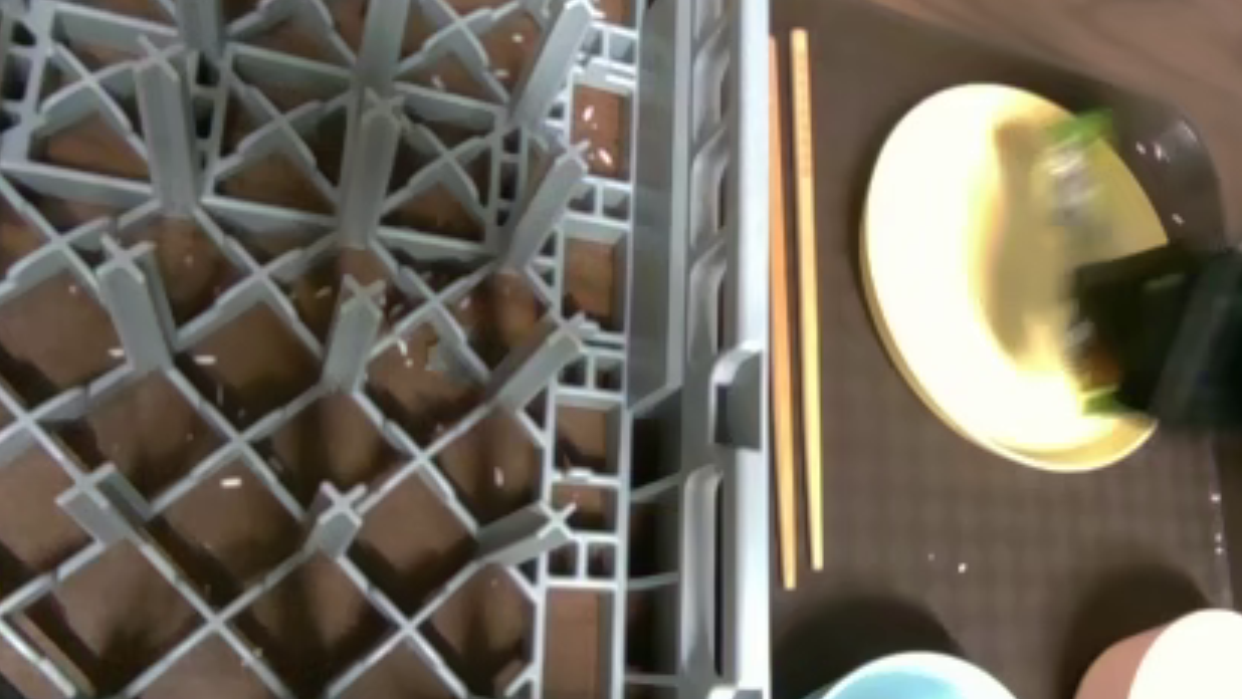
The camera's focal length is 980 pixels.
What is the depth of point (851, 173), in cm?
43.4
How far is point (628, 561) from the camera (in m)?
0.342
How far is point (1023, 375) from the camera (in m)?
0.451
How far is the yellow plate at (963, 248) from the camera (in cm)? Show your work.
Physical size ≈ 17.7 cm
Edges: (1002, 454), (1019, 90)
Size in the image = √((1019 - 1002)² + (454 - 90)²) = 364 px
Distance from the camera = focal length · physical size / size in the image = 980 · 17.7 / 364 = 47.7 cm
